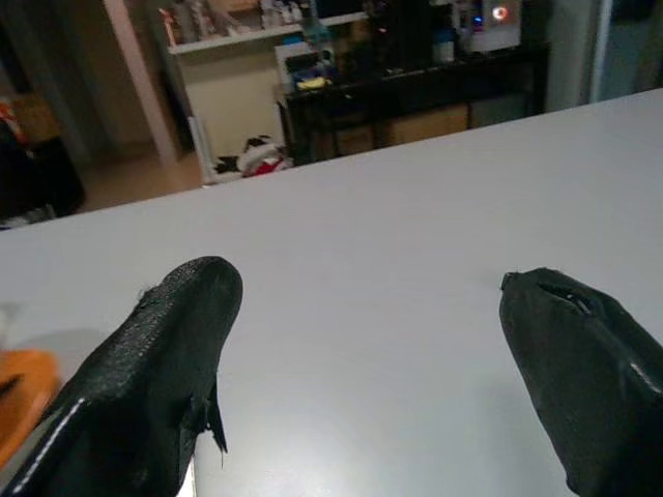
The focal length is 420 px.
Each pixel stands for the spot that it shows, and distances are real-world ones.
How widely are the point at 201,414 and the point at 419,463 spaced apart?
19.1cm

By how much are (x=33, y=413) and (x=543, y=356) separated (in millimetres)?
339

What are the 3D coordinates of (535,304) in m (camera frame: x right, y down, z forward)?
(0.041, 0.011, 0.086)

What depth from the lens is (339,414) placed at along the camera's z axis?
270 mm

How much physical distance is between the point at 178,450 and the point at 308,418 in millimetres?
215

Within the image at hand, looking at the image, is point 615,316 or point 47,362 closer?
point 615,316

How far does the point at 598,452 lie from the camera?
0.224 ft

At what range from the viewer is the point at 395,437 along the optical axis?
0.248 m

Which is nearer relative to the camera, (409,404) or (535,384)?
(535,384)

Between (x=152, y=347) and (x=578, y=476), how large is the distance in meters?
0.076

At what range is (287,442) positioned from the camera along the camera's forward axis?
257 mm

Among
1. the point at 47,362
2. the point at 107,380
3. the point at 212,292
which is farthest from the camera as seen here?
the point at 47,362

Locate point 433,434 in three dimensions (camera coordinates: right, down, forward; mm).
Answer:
(57, 108, 244)

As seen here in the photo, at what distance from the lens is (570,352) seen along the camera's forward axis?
0.247 feet

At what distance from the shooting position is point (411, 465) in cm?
23.0

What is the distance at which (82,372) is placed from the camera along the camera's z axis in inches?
2.47

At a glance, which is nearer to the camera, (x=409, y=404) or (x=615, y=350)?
(x=615, y=350)

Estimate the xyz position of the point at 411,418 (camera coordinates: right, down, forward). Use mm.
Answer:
(47, 104, 256)

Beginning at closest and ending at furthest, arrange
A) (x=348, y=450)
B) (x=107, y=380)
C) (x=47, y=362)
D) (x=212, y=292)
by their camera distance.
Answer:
(x=107, y=380) < (x=212, y=292) < (x=348, y=450) < (x=47, y=362)

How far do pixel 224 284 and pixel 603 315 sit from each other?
71 millimetres

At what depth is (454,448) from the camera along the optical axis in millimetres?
233

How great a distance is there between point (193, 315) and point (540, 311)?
0.219 feet

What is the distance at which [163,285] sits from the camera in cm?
8.2
